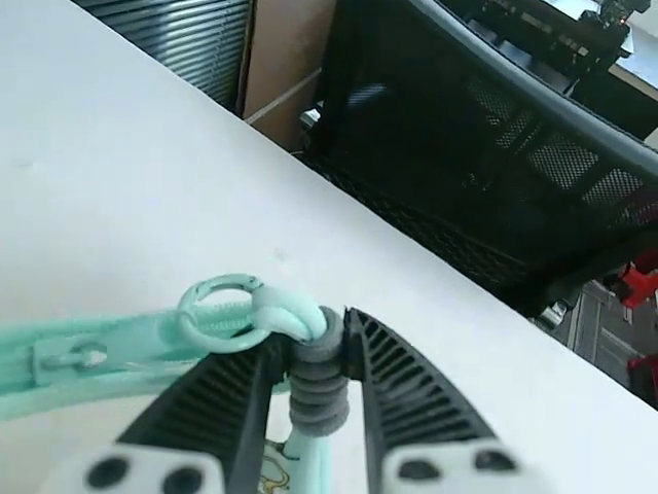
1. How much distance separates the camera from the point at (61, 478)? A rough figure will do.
around 7 centimeters
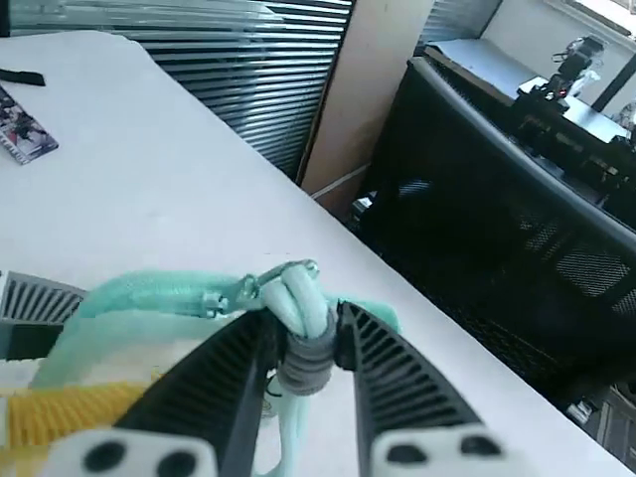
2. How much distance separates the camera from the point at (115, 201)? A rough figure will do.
around 48 centimeters
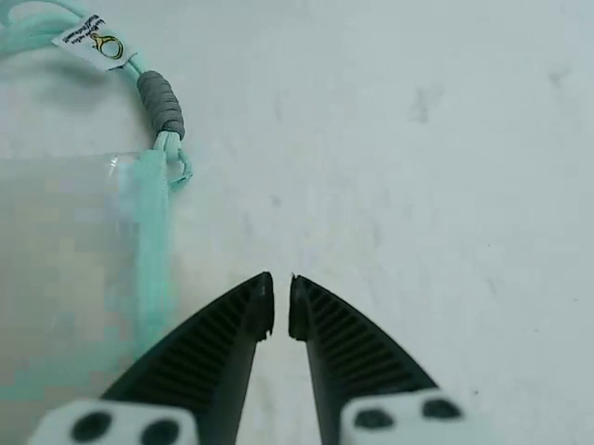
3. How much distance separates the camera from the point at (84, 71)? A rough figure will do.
around 24 centimeters
